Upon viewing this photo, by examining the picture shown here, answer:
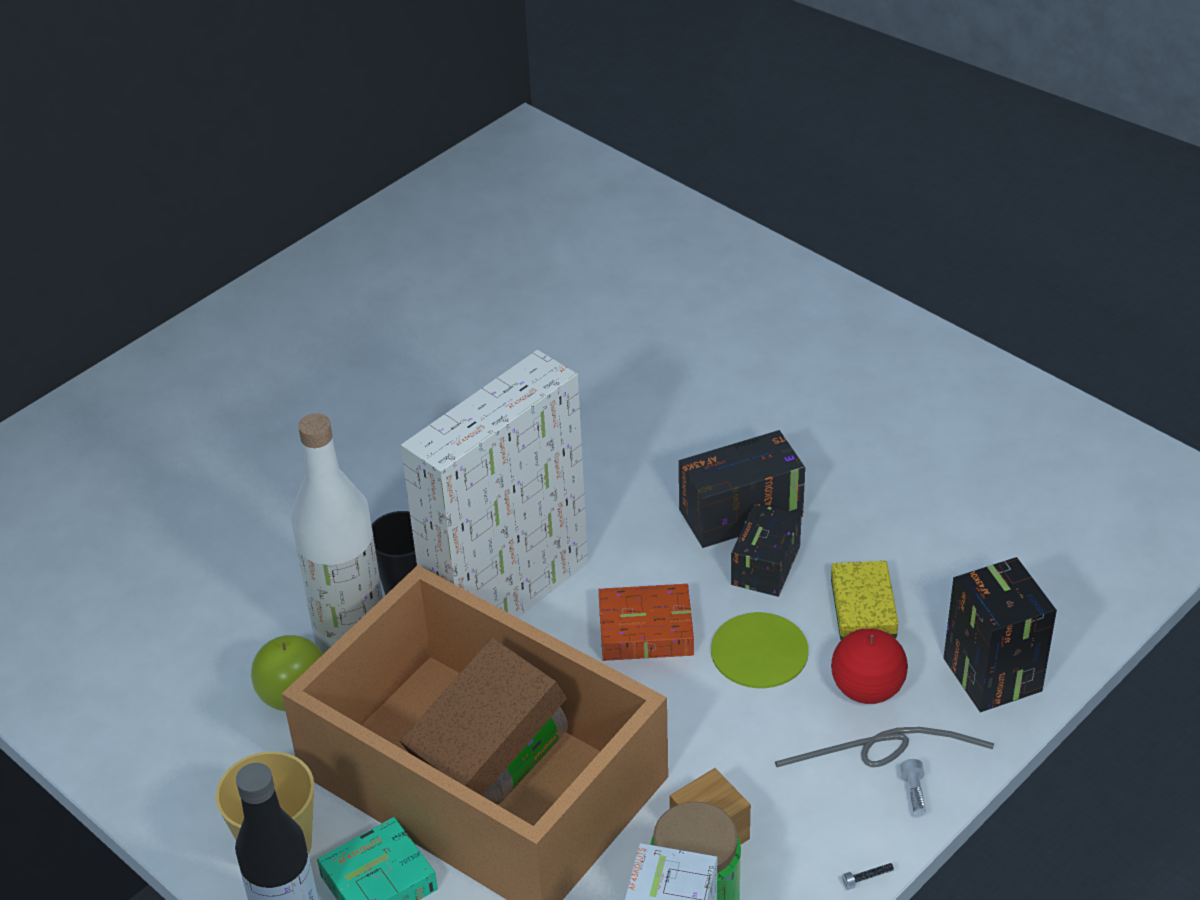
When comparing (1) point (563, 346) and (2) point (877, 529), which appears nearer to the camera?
(2) point (877, 529)

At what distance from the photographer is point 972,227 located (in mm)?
4113

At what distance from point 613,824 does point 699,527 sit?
1.299ft

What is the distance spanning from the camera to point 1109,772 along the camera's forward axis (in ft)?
10.245

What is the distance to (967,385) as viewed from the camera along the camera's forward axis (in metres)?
2.386

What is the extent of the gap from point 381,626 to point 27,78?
72.1 cm

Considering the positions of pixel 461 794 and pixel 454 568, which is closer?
pixel 461 794

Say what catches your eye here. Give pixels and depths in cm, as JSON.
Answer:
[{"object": "box", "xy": [999, 634], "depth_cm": 195.9}]

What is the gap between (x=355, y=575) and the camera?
2024 mm

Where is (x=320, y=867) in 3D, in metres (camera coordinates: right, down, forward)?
(-0.258, 0.386, 1.902)

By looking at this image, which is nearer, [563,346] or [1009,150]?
[563,346]

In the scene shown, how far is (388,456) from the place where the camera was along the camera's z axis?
7.650 feet

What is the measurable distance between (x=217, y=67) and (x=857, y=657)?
1.024m

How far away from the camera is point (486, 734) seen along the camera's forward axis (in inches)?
74.63

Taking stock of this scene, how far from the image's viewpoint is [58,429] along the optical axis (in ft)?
7.820

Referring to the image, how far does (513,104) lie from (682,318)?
50.7 centimetres

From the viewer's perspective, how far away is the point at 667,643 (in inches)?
82.10

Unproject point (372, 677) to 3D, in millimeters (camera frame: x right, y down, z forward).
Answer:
(-224, 224, 2026)
